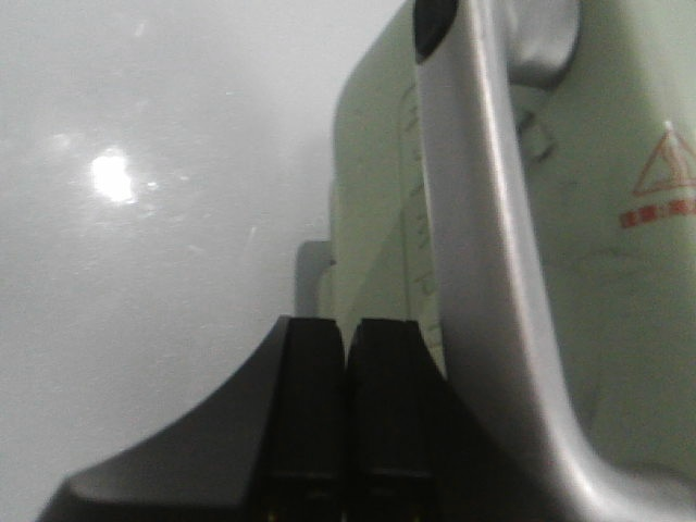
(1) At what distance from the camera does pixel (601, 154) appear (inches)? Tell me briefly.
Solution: About 5.2 in from the camera.
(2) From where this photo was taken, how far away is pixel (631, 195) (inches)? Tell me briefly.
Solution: Estimated at 4.9 in.
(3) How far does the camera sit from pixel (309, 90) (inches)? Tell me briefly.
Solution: Close to 15.6 in.
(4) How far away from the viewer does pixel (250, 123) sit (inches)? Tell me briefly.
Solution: Roughly 14.4 in from the viewpoint.
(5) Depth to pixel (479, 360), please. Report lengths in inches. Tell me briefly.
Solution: Roughly 4.0 in from the viewpoint.
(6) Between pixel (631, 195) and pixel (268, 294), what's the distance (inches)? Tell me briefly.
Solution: Looks like 9.4 in.
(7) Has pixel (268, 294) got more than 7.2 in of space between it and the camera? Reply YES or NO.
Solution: YES.
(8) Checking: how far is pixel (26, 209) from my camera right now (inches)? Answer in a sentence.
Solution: I'd estimate 11.5 in.
